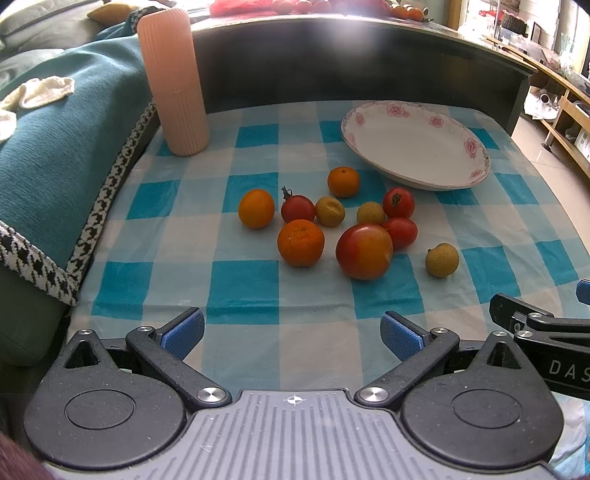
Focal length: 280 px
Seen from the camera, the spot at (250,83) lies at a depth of 34.6 centimetres.
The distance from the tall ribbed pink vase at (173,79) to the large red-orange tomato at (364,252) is 25.7 centimetres.
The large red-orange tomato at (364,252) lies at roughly 18.7 centimetres from the camera.
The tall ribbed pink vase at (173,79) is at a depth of 23.1 centimetres.
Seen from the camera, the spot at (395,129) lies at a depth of 32.0 centimetres.
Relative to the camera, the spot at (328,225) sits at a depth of 23.7 centimetres.
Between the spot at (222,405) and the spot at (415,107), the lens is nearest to the spot at (222,405).
